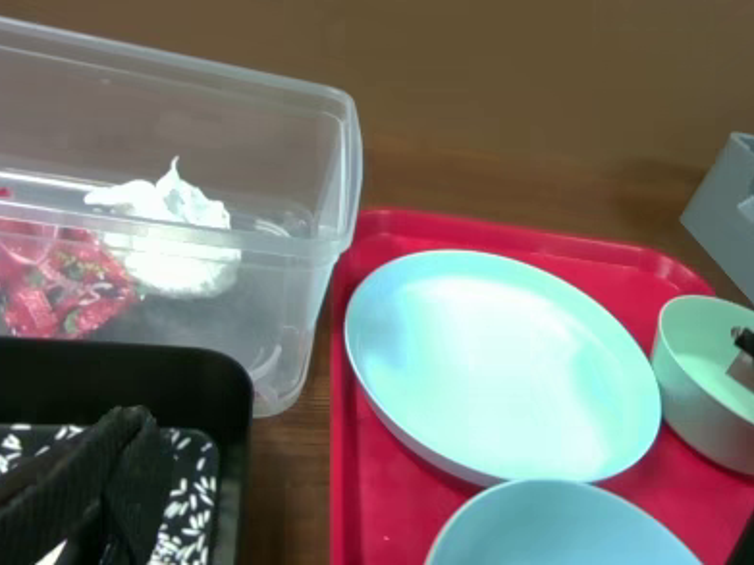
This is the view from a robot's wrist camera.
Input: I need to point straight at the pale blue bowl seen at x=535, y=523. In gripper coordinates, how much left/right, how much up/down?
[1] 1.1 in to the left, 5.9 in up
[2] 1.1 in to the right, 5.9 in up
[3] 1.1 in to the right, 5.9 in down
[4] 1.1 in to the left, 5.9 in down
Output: [3] 1.1 in to the right, 5.9 in down
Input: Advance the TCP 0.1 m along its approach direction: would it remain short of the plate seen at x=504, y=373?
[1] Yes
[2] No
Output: [1] Yes
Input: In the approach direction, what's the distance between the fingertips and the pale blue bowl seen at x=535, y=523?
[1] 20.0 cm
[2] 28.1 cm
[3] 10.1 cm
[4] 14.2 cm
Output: [3] 10.1 cm
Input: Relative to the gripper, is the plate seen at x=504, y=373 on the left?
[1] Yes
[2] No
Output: [2] No
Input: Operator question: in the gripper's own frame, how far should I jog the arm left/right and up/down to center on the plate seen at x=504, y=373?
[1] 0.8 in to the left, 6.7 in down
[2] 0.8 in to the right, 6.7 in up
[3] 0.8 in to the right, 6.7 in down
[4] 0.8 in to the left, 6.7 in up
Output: [3] 0.8 in to the right, 6.7 in down
